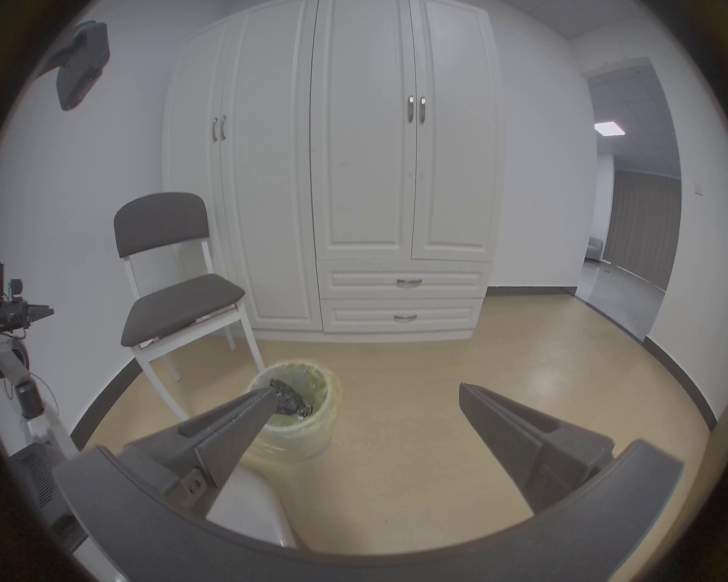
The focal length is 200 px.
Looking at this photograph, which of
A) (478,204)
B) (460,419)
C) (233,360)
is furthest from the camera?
(233,360)

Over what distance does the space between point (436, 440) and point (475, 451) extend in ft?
0.45

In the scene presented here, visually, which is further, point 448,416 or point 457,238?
point 457,238

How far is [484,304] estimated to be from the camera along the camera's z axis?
136.8 centimetres

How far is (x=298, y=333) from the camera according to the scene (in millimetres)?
975

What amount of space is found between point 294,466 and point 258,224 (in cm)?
88.7

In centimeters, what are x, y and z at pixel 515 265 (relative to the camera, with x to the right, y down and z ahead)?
(126.2, -21.7, 138.1)

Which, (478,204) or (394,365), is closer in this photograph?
(478,204)

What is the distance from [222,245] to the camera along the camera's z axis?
767mm

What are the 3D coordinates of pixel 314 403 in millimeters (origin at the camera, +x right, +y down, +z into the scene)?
(-141, 322, 508)

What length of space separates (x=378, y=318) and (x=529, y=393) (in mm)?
775

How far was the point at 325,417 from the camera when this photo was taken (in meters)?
0.40

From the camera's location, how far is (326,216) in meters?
0.73

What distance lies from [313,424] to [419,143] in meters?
0.94

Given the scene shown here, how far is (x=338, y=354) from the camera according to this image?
921 mm

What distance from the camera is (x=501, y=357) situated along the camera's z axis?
855 mm

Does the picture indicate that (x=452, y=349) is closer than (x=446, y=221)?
No

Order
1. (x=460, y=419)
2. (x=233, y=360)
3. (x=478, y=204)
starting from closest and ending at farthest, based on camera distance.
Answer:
(x=460, y=419) → (x=478, y=204) → (x=233, y=360)

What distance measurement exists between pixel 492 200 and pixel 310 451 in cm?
108.1

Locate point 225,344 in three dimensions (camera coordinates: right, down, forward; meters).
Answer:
(-0.779, 0.298, 0.939)

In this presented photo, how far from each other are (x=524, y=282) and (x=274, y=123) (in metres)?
2.05

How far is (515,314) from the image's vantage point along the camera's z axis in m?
1.22

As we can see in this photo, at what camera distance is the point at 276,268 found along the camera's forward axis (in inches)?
32.29
